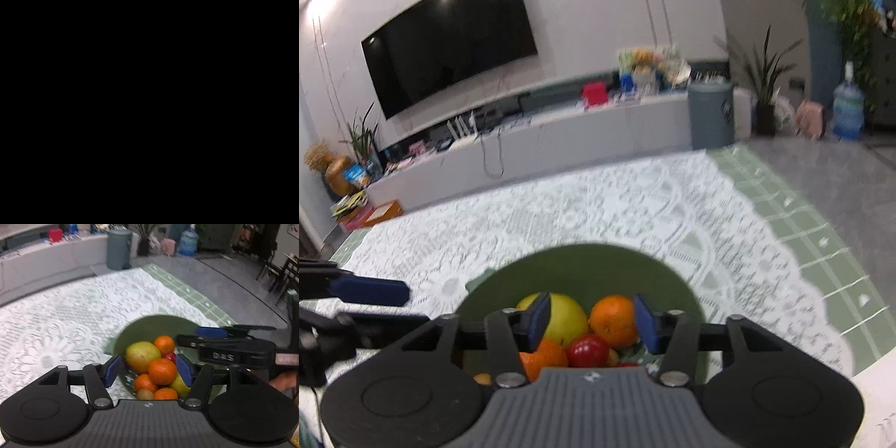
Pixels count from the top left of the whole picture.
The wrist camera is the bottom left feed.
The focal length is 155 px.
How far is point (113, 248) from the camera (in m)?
1.379
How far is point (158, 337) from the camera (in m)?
0.321
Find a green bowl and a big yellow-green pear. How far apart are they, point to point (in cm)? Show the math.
Green bowl: at (147, 325), depth ≈ 30.8 cm
Big yellow-green pear: at (142, 356), depth ≈ 26.2 cm
Gap in the image plane ≈ 5.3 cm
Depth gap = 30.8 − 26.2 = 4.6 cm
Distance = √(gap in the image plane² + depth gap²) = √(5.3² + 4.6²) = 7.0 cm
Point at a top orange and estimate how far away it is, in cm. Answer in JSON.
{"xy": [162, 371], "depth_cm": 23.0}
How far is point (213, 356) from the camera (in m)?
0.157
